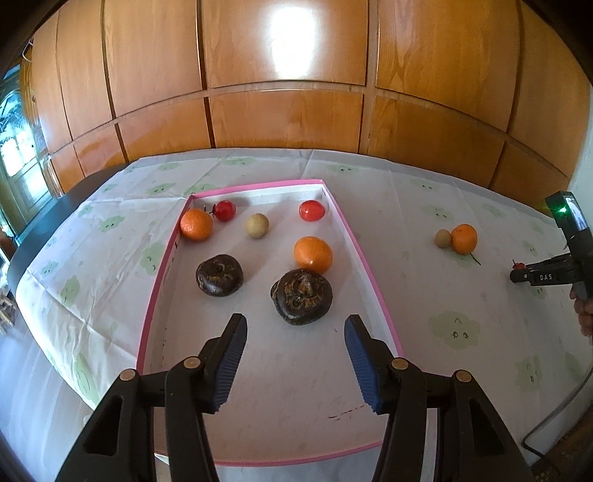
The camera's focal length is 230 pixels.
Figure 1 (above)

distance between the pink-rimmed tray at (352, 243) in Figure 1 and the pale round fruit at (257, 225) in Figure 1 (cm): 10.2
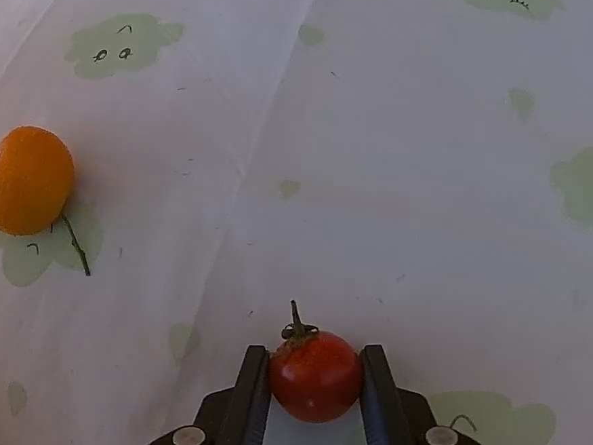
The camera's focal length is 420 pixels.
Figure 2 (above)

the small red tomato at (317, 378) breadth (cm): 2.5
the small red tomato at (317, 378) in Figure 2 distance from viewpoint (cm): 10.1
